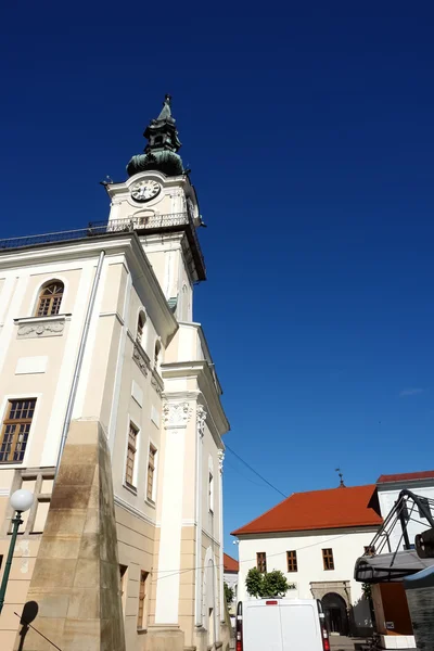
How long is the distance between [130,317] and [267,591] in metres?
29.7

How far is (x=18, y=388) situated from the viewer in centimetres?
1280

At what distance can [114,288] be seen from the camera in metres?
13.9

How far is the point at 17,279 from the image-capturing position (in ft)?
50.8

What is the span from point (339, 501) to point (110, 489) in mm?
36810

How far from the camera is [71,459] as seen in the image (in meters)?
10.7

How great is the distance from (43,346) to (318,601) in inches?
387

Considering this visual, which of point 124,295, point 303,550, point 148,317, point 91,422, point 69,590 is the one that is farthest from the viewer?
point 303,550

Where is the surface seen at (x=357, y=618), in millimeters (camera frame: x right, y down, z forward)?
(10521, 21975, 34000)

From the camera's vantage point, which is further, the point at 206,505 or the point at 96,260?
the point at 206,505

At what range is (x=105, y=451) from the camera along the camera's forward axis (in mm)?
11391

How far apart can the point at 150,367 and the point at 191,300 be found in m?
10.4

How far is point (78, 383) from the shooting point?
483 inches

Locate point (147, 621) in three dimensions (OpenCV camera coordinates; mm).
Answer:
(-2124, 8973, 13781)

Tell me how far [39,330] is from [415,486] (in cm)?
3397

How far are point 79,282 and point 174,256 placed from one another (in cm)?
941

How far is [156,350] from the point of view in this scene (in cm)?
1814

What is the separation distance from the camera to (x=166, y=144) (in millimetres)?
34531

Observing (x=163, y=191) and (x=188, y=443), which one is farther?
(x=163, y=191)

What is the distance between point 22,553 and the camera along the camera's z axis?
33.2 ft

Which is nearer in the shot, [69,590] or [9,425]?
[69,590]

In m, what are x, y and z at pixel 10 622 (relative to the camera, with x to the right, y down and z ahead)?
(-4.31, 6.18, 9.46)

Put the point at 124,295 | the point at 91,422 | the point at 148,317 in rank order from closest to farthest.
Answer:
the point at 91,422 → the point at 124,295 → the point at 148,317
